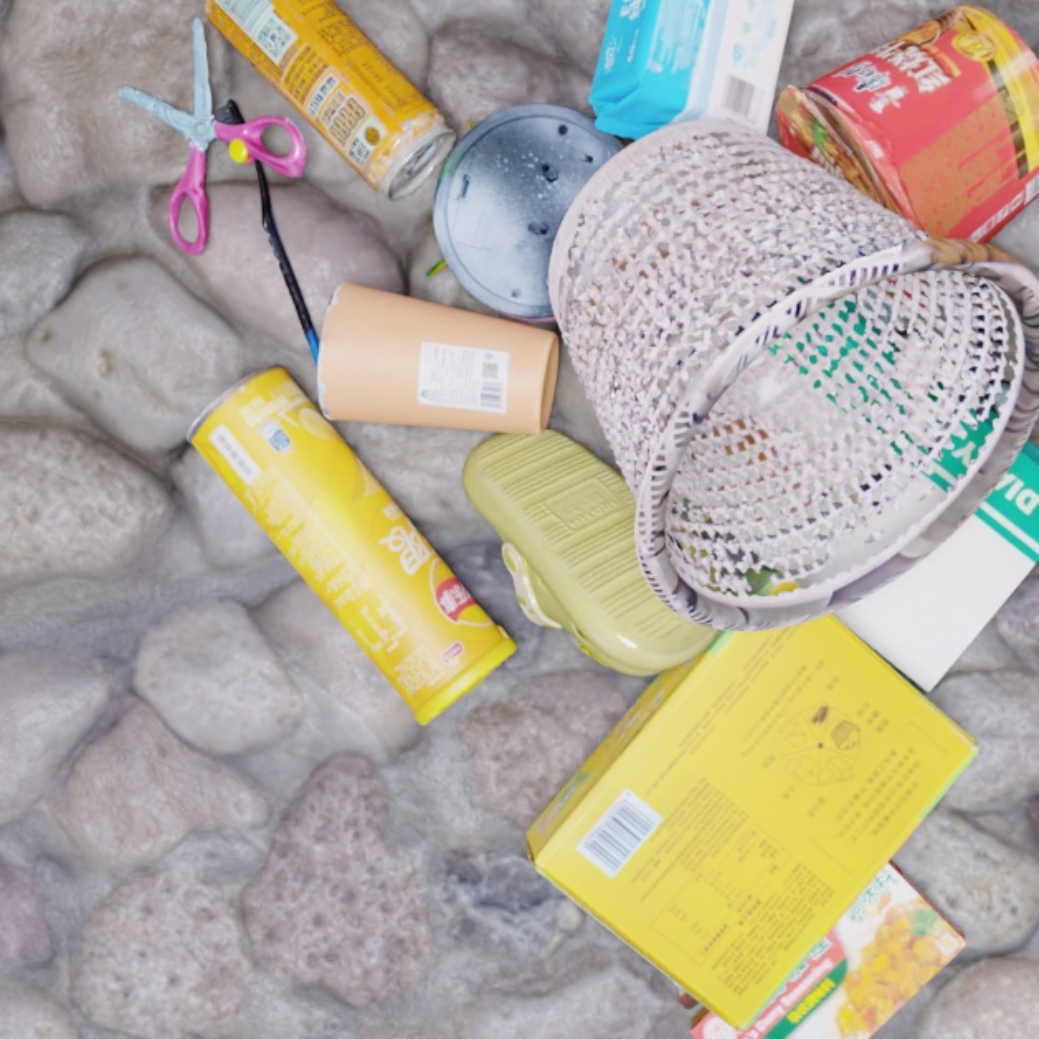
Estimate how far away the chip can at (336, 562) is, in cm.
86.6
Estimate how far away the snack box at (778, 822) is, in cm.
84.9
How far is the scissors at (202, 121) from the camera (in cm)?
87.0
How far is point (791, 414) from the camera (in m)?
0.873
